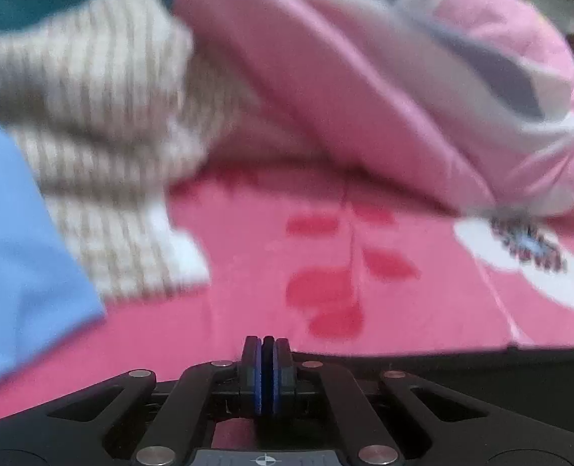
<question>depth check: the spot at pixel (277, 121) vs the spot at pixel (65, 57), which is farther
Answer in JSON.</question>
<answer>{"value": "spot at pixel (277, 121)"}</answer>
<question>From this vantage point, how far off is the spot at pixel (271, 168)? [mm] Answer in JSON.</question>
<answer>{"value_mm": 368}</answer>
<question>Given the spot at pixel (86, 137) and the spot at pixel (24, 395), return the one farther from the camera. Answer in JSON.</question>
<answer>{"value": "spot at pixel (86, 137)"}</answer>
<question>Is the spot at pixel (193, 276) or is the spot at pixel (246, 22) the farther one from the camera? Answer in JSON.</question>
<answer>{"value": "spot at pixel (246, 22)"}</answer>
<question>How far are the spot at pixel (271, 168) and the spot at pixel (246, 22) from each other? [mm] Answer in JSON.</question>
<answer>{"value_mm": 149}</answer>
